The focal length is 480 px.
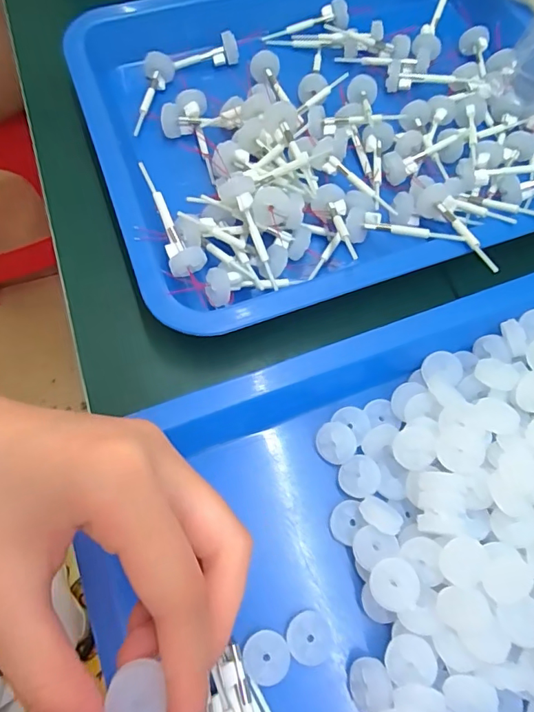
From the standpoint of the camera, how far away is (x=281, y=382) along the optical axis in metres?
0.240

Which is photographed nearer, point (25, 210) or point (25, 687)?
point (25, 687)

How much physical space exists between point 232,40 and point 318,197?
159 mm

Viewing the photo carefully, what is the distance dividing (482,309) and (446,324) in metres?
0.024

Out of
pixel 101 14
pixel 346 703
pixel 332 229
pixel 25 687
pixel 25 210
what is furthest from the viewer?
pixel 25 210

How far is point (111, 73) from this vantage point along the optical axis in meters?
0.350

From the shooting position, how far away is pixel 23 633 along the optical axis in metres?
0.136

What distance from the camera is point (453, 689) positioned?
0.204 meters

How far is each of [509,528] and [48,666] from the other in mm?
192

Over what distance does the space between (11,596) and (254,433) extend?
14.1 centimetres

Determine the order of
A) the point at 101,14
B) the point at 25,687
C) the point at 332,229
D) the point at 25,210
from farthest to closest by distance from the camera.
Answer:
the point at 25,210
the point at 101,14
the point at 332,229
the point at 25,687

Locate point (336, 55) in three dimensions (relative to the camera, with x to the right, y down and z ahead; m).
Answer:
(0.052, -0.228, 0.362)

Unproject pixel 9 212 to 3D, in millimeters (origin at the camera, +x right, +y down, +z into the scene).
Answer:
(-646, -361, 1208)

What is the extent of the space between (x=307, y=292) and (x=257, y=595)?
0.152 m

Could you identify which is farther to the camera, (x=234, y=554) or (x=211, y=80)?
(x=211, y=80)

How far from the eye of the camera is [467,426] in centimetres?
22.6

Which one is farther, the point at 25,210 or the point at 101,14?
the point at 25,210

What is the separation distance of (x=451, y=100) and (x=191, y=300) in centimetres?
24.1

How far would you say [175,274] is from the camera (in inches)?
10.50

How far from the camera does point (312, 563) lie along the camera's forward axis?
23.8 centimetres

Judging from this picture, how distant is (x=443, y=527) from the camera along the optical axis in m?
0.216

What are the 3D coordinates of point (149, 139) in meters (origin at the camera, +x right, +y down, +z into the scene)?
(-0.079, -0.147, 0.325)

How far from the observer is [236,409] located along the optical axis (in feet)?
0.840
